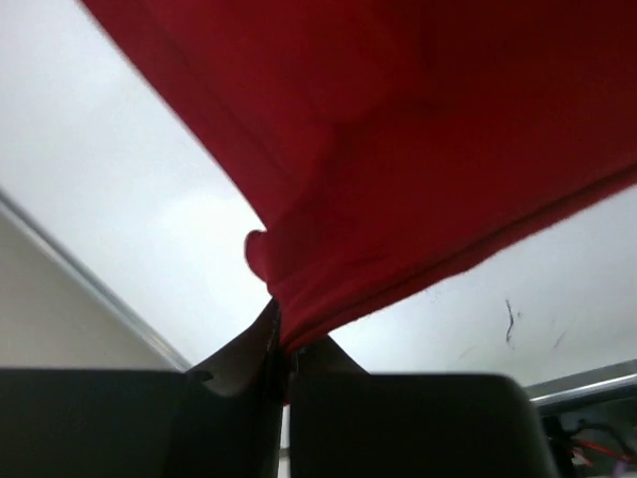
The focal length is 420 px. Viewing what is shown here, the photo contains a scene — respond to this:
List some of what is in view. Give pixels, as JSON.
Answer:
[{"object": "maroon cloth", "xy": [416, 149]}]

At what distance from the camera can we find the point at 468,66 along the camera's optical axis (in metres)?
0.199

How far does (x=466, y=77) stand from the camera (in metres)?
0.200

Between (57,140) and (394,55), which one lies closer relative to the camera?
(394,55)

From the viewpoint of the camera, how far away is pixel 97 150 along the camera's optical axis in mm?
279

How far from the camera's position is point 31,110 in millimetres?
272

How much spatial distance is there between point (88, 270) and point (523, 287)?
33.8cm

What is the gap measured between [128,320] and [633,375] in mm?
417

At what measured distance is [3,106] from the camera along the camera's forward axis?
274 millimetres

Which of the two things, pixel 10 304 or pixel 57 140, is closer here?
pixel 57 140

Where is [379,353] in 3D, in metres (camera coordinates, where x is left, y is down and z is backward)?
(-0.049, 0.092, -0.335)

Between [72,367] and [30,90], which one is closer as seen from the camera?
[30,90]

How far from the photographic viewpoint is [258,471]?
0.063 m

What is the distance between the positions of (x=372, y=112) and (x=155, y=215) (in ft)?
0.569

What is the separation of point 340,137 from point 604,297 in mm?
203

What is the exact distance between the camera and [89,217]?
312 millimetres

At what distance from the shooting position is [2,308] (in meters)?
0.330

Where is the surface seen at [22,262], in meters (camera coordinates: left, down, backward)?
(0.254, 0.020, -0.352)
